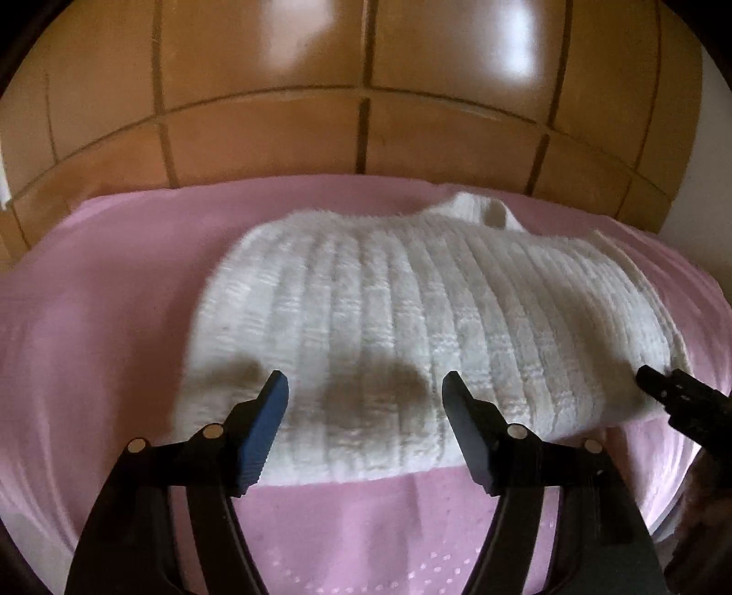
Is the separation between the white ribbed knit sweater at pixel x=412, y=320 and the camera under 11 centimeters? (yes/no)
No.
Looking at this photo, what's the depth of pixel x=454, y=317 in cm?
Approx. 16.5 centimeters.
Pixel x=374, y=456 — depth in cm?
Approx. 11.3 centimeters.
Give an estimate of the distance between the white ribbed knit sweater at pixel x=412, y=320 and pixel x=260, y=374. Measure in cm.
Approx. 9.1 centimeters.
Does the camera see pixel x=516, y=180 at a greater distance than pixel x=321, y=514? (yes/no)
Yes.
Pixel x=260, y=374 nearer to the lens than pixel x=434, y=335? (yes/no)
Yes.
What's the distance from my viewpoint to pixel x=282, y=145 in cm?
Approx. 43.2 centimeters.
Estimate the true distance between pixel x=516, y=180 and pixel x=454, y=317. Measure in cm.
Approx. 53.1 centimeters.
